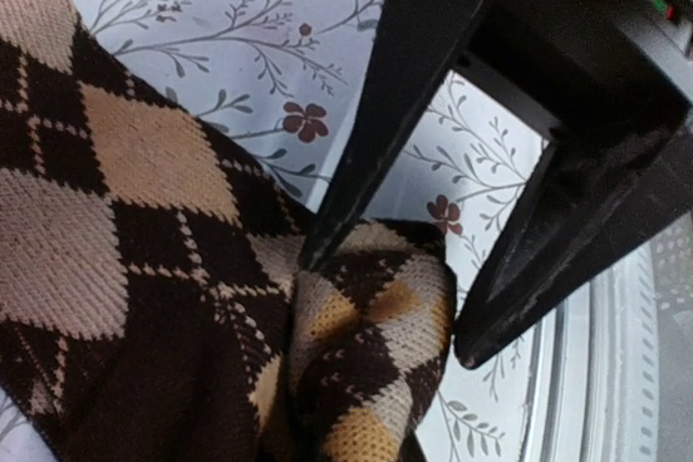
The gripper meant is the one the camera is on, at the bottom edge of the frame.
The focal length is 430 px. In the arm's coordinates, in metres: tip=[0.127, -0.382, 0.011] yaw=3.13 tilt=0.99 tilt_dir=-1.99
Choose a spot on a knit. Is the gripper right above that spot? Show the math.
Knit: pixel (139, 306)
Spot straight below the gripper: (358, 441)
Offset right in the image: about -0.053 m
Offset up in the image: about 0.026 m
Image right, in the arm's axes = (cos(yaw), sin(yaw)) = (cos(3.13), sin(3.13)) = (-1.000, 0.012)
Image up, in the arm's axes = (-sin(yaw), cos(yaw)) = (-0.012, -1.000)
Move = offset right * image right + offset up * image up = -0.053 * (-1.000, 0.012) + 0.026 * (-0.012, -1.000) = (0.053, -0.027) m
Target = tip + move = (0.127, -0.382) + (0.053, -0.027) = (0.180, -0.409) m
Length of the move = sqrt(0.053^2 + (-0.027)^2) = 0.059 m
Lined up (within 0.02 m)? 0.059 >= 0.02, so no
